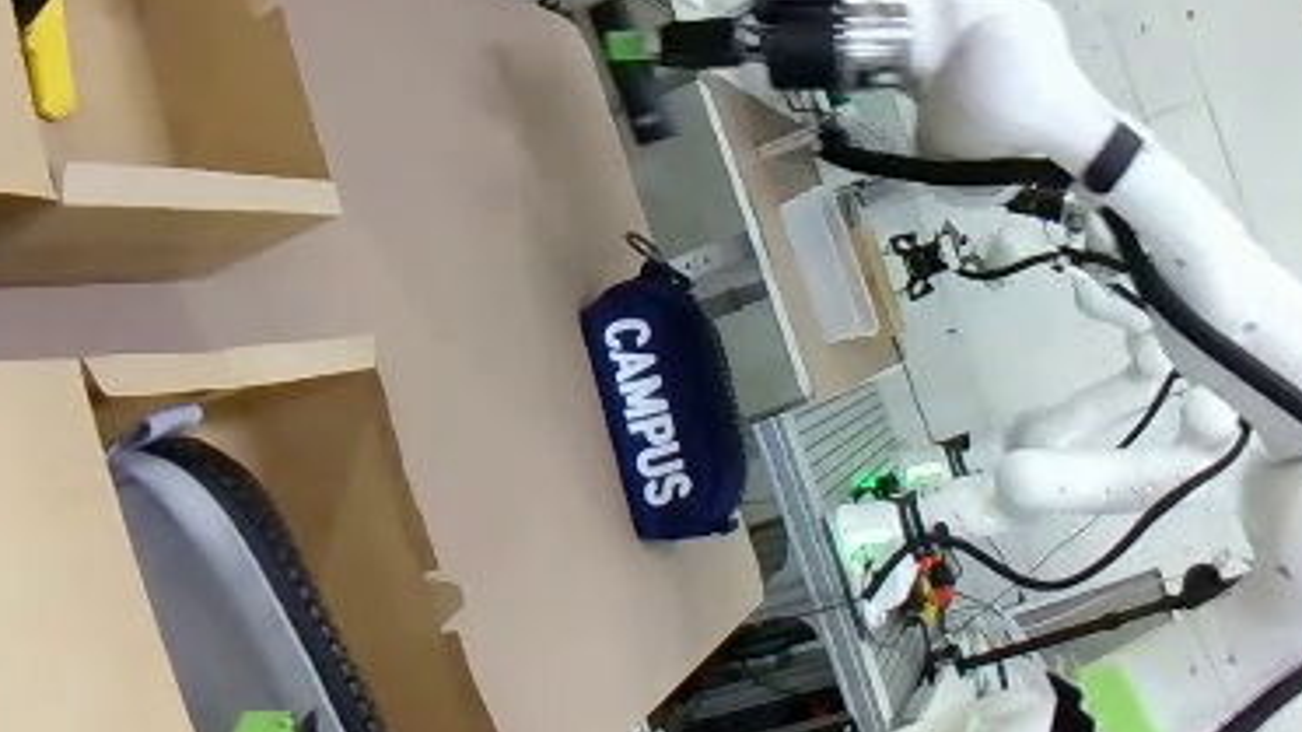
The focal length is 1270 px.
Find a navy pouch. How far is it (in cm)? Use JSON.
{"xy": [652, 341], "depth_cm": 102.1}
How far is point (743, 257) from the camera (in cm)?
214.0
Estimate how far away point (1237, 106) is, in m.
3.017
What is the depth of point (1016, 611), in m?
2.544
